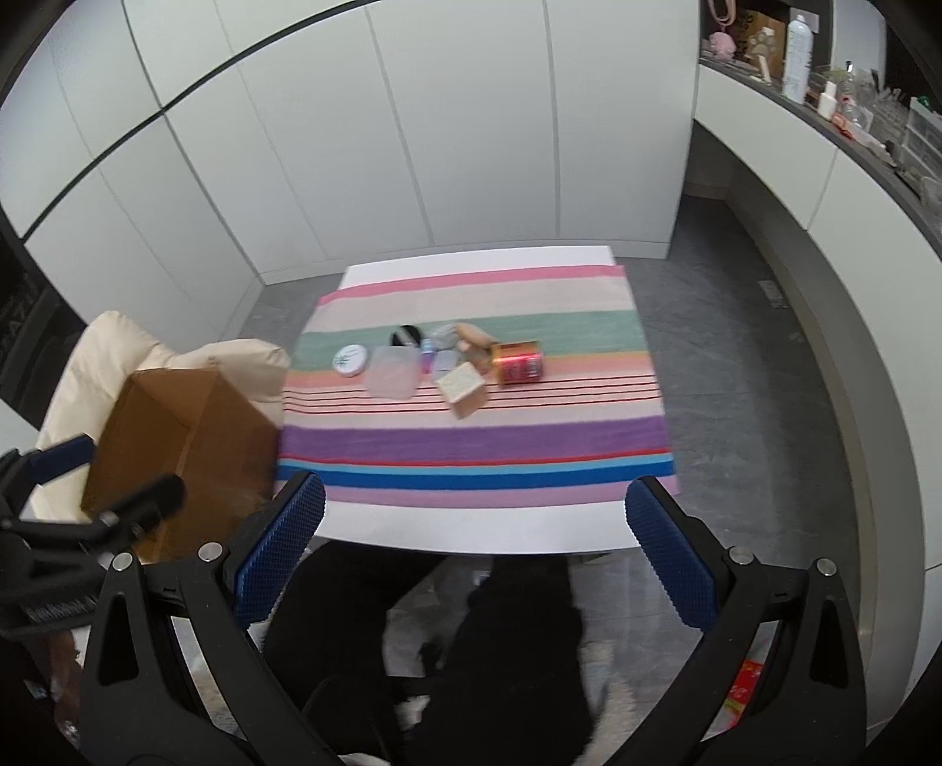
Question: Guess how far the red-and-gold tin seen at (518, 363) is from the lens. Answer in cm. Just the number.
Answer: 48.3

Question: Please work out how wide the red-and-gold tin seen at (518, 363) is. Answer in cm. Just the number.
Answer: 6.7

